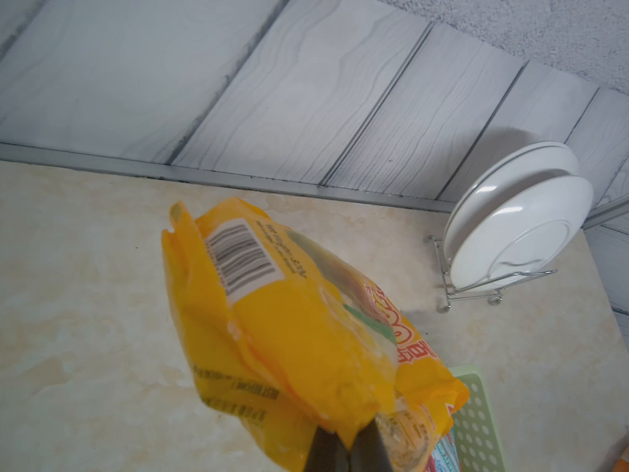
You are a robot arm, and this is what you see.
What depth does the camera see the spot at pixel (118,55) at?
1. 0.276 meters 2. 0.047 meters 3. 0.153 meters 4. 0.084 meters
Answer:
1.
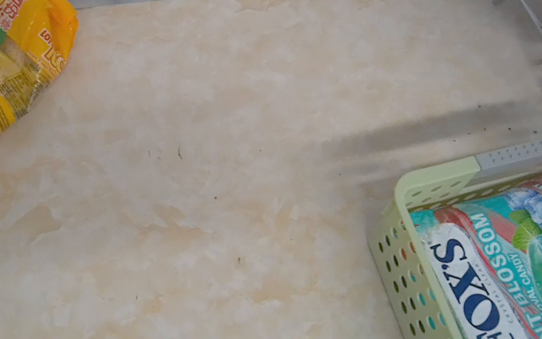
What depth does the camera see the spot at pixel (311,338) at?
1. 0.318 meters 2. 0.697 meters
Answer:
1.
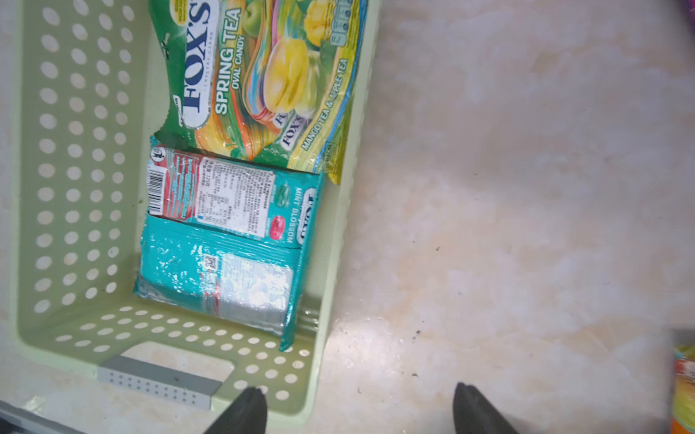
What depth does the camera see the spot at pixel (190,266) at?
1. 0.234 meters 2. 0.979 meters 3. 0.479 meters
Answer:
1.
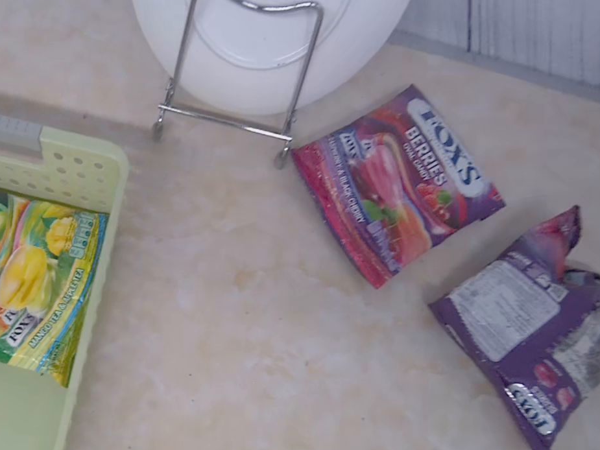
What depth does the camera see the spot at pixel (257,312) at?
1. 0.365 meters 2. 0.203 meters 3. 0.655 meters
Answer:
1.
